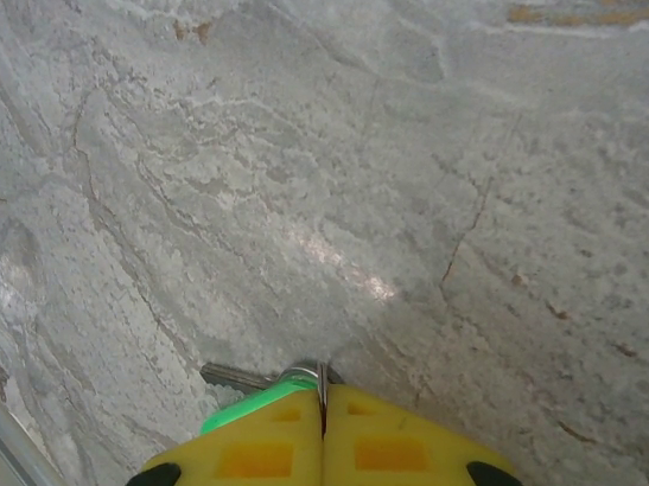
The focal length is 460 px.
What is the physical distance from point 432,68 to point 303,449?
65 millimetres

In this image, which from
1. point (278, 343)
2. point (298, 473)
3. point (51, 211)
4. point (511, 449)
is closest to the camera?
point (298, 473)

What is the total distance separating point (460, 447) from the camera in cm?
6.8

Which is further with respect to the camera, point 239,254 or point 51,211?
point 51,211

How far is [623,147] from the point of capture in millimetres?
67

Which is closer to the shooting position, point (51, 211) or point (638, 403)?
point (638, 403)

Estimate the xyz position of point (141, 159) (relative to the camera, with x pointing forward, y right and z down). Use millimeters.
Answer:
(120, -48, -22)

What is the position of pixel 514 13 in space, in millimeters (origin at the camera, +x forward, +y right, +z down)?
(71, 29, -36)

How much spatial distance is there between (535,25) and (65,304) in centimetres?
15.3

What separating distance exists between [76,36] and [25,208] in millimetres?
63

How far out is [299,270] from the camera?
0.100 m

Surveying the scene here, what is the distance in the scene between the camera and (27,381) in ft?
0.574

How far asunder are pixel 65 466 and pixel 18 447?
4.0 cm

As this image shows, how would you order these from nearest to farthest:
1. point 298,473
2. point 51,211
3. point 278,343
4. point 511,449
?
point 298,473 → point 511,449 → point 278,343 → point 51,211

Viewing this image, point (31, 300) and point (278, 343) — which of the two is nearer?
point (278, 343)

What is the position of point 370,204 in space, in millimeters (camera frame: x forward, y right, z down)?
(89, 9, -7)

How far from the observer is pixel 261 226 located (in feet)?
0.340

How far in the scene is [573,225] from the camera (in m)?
0.072

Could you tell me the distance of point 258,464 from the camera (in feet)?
0.241

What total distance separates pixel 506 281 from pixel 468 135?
0.025 metres

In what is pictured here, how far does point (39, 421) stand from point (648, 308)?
0.653ft

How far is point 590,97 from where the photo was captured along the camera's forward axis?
6.8 cm

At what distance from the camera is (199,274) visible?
0.116 meters
